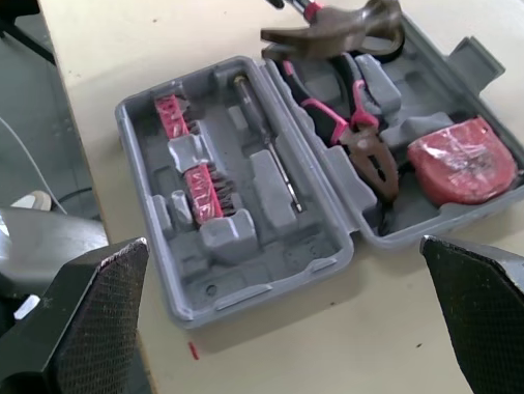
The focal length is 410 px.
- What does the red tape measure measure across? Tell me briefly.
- Around 5.9 cm across.
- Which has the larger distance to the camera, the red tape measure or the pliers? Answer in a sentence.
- The pliers are the farther one.
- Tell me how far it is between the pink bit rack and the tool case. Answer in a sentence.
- They're about 10.2 cm apart.
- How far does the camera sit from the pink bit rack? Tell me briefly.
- Approximately 29.0 cm.
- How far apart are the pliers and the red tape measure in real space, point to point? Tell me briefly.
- About 7.7 cm, straight-line.
